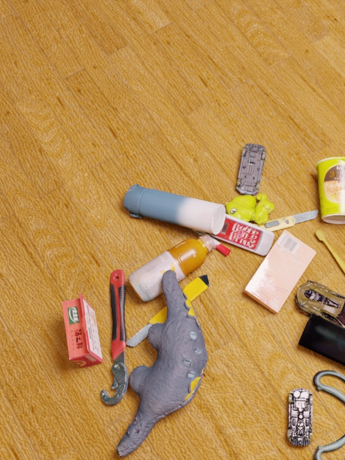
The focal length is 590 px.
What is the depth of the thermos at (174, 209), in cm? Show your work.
Edges: (123, 197), (224, 221)
Physical size across the view ~ 21.8 cm
Size in pixels = sqrt((224 - 123)**2 + (221 - 197)**2) = 104 px
Distance from the camera = focal length * physical size / size in pixels = 590 * 21.8 / 104 = 123.7 cm
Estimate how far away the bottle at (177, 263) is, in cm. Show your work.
Edges: (134, 291), (214, 238)
Physical size across the view ~ 19.5 cm
Size in pixels = sqrt((214 - 134)**2 + (291 - 238)**2) = 96 px
Distance from the camera = focal length * physical size / size in pixels = 590 * 19.5 / 96 = 119.8 cm
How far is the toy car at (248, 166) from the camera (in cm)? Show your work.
Edges: (255, 143), (246, 194)
Physical size across the view ~ 11.6 cm
Size in pixels = sqrt((255 - 246)**2 + (194 - 143)**2) = 52 px
Distance from the camera = focal length * physical size / size in pixels = 590 * 11.6 / 52 = 131.6 cm
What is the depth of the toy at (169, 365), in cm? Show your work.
Edges: (178, 280), (119, 455)
Physical size across the view ~ 35.0 cm
Size in pixels = sqrt((178 - 119)**2 + (455 - 280)**2) = 185 px
Distance from the camera = focal length * physical size / size in pixels = 590 * 35.0 / 185 = 111.6 cm
